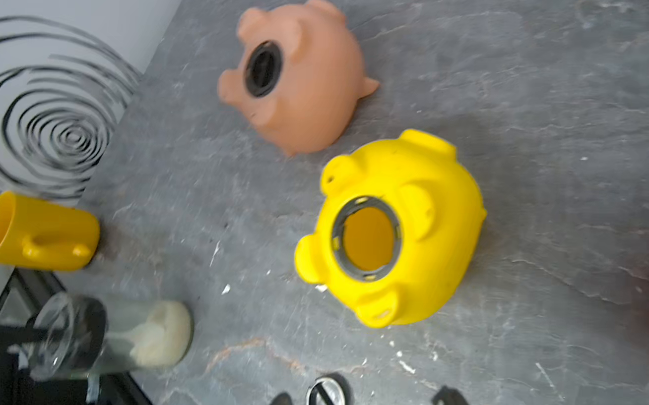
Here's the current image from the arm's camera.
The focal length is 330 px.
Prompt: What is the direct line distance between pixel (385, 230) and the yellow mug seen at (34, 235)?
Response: 46.0 centimetres

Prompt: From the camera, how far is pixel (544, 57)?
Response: 25.4 centimetres

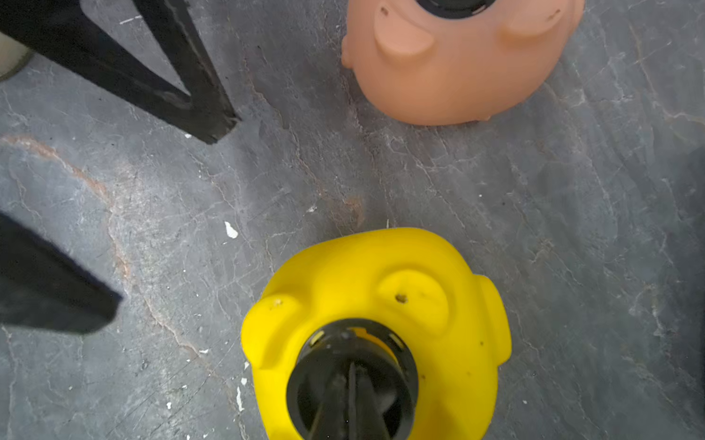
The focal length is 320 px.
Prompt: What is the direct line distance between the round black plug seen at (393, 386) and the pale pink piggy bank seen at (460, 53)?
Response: 12.6 centimetres

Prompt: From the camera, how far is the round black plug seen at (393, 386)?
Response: 9.6 centimetres

